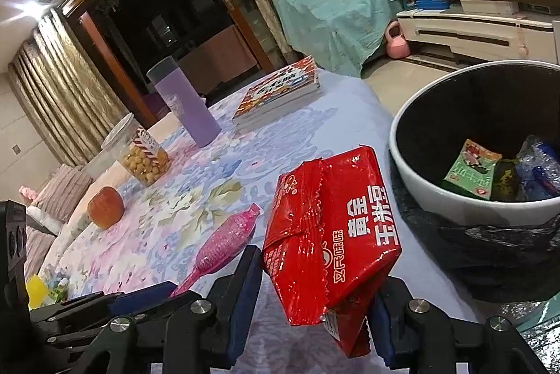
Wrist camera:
- Who's farther from the camera here, the blue plastic wrapper at pixel (x=542, y=174) or the red wrapper at pixel (x=332, y=243)? Answer in JSON.
- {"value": "blue plastic wrapper"}
- Who's farther from the camera here, the trash bin at pixel (x=507, y=251) or the purple bottle? Answer in JSON.
- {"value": "purple bottle"}
- Teleop here, how wide is the red wrapper at pixel (x=332, y=243) so I can set the jaws? Answer in inches. Answer in JSON.
- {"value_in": 1.7}
